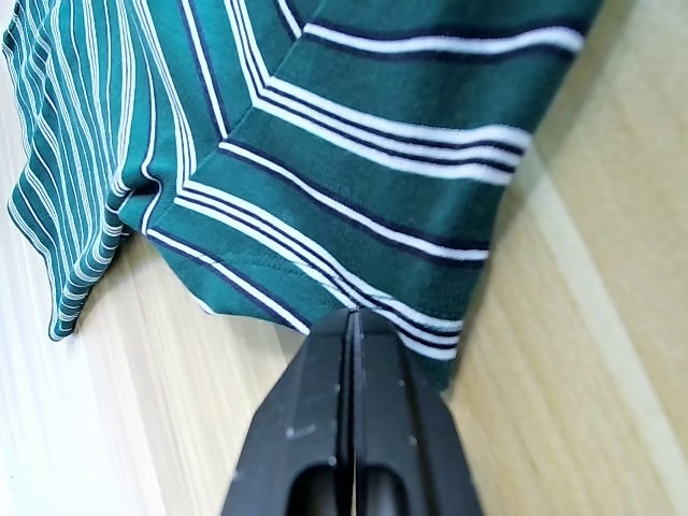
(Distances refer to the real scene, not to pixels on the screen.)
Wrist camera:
Kindly provide the distance between pixel (560, 39) and pixel (513, 340). A rough figure will do. Answer: They're about 7 cm apart.
Does pixel (367, 346) fall at a range of less than 15 cm from the camera? (Y/N) Answer: Y
What is the distance between pixel (298, 128) and pixel (84, 119), measured point to point? A rough figure will do. Answer: That's roughly 22 cm.
Which one is deeper in the image, pixel (84, 119) or pixel (560, 39)? Answer: Probably pixel (84, 119).
